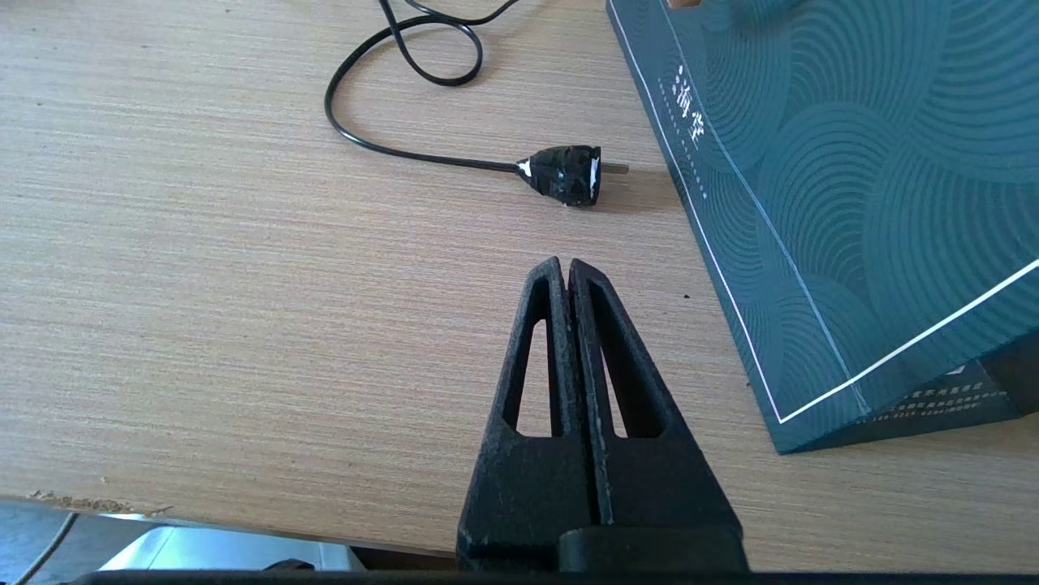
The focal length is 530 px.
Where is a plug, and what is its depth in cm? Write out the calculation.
Pixel: (564, 169)
Opposite edges: (572, 145), (572, 205)
Span in the image = 205 - 145 = 60 px
Physical span ≈ 3.0 cm
Depth = focal length × physical span / span in the image = 530 × 3.0 / 60 = 26.5 cm
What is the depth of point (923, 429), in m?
0.21
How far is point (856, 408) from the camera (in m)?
0.17
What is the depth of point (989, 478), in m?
0.22
